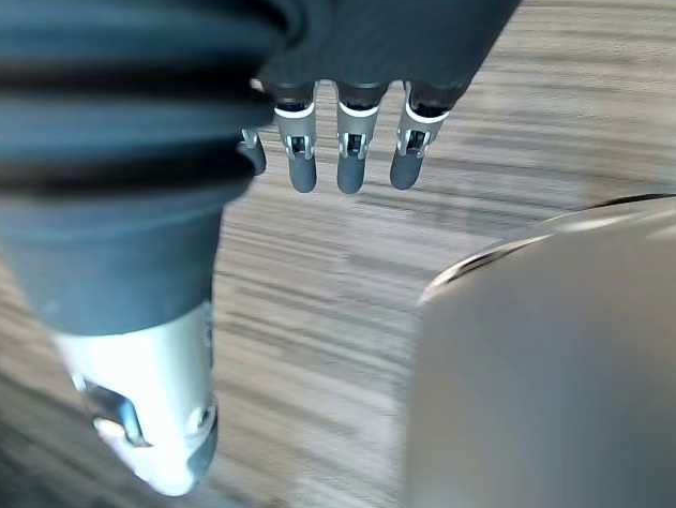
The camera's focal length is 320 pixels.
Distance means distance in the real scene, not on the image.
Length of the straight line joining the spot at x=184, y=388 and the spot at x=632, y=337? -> ~7.5 inches
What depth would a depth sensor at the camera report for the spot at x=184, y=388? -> Around 2.9 inches.
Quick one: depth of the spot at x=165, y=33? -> 1.7 inches.
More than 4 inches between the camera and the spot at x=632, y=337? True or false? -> true
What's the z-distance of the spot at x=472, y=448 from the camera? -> 6.1 inches, roughly.
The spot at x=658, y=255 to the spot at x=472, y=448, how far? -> About 5.4 inches, straight-line.
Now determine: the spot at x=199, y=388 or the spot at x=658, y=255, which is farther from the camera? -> The spot at x=658, y=255.
